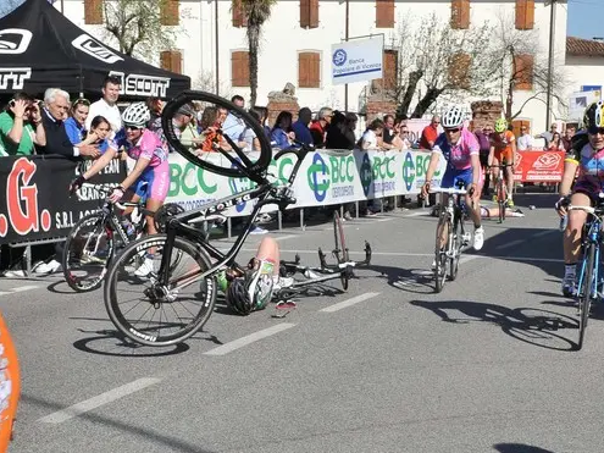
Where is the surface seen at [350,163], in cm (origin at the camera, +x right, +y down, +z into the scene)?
(103, -134, 1735)

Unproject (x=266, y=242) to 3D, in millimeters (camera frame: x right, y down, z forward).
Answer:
(-324, 146, 7565)

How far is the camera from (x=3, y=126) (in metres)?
10.0

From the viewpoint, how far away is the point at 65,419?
4860mm

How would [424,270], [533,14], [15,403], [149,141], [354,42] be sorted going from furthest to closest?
[533,14] > [354,42] > [424,270] > [149,141] > [15,403]

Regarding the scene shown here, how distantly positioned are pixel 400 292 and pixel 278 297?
5.73ft

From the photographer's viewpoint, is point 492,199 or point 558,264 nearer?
point 558,264

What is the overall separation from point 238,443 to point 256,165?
2.93 meters

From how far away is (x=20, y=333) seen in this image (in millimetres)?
7096

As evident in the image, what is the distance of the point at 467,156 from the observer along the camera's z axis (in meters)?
9.99

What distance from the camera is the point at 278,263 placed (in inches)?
308

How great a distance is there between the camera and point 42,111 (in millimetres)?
10403

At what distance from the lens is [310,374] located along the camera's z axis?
5875mm

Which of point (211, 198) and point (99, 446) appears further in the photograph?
point (211, 198)

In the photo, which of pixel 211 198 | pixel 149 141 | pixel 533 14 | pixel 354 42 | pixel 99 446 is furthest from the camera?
pixel 533 14

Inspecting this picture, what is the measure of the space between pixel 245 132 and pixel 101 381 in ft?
8.53

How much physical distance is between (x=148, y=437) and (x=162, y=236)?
82.4 inches

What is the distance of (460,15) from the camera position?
55.5m

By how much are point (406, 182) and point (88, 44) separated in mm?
8660

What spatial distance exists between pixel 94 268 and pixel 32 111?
11.7 ft

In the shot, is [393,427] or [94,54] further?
[94,54]

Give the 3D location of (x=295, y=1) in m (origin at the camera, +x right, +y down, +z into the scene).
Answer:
(-0.41, -15.36, 56.37)

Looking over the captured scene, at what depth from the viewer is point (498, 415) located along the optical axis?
5.01 meters
